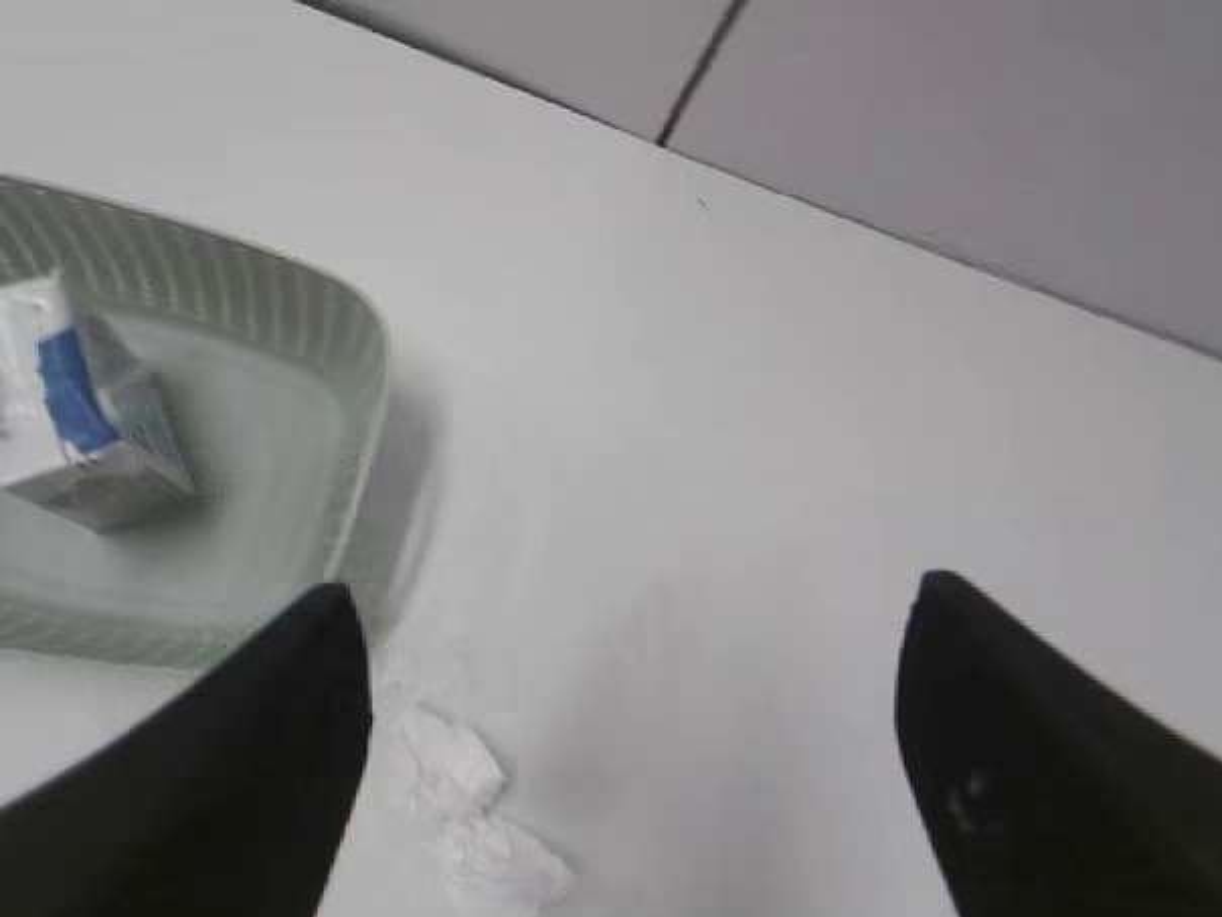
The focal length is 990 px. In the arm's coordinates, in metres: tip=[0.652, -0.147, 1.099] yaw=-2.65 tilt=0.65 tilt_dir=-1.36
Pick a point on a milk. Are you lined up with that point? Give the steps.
Milk: pixel (81, 415)
Where the gripper would land if it went straight down: (477, 648)
Gap right in the picture: about -0.130 m
Gap up in the picture: about 0.074 m
Picture right, in the arm's axes = (cos(yaw), sin(yaw)) = (cos(-2.65), sin(-2.65)) = (-0.882, -0.472)
Picture up, in the arm's axes = (-sin(yaw), cos(yaw)) = (0.472, -0.882)
Move = gap right * picture right + gap up * picture up = -0.130 * (-0.882, -0.472) + 0.074 * (0.472, -0.882) = (0.150, -0.004) m
Goal = tip + move = (0.652, -0.147) + (0.150, -0.004) = (0.802, -0.151) m
Distance to move = sqrt(0.150^2 + (-0.004)^2) = 0.150 m
Lined up (within 0.02 m)? 0.150 >= 0.02, so no
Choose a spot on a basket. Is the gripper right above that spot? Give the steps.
Basket: pixel (346, 355)
Where the gripper would land if it went straight down: (477, 648)
Gap right in the picture: about -0.056 m
Gap up in the picture: about 0.116 m
Picture right, in the arm's axes = (cos(yaw), sin(yaw)) = (cos(-2.65), sin(-2.65)) = (-0.882, -0.472)
Picture up, in the arm's axes = (-sin(yaw), cos(yaw)) = (0.472, -0.882)
Move = gap right * picture right + gap up * picture up = -0.056 * (-0.882, -0.472) + 0.116 * (0.472, -0.882) = (0.104, -0.076) m
Goal = tip + move = (0.652, -0.147) + (0.104, -0.076) = (0.756, -0.223) m
Distance to move = sqrt(0.104^2 + (-0.076)^2) = 0.129 m
Lined up (within 0.02 m)? 0.129 >= 0.02, so no
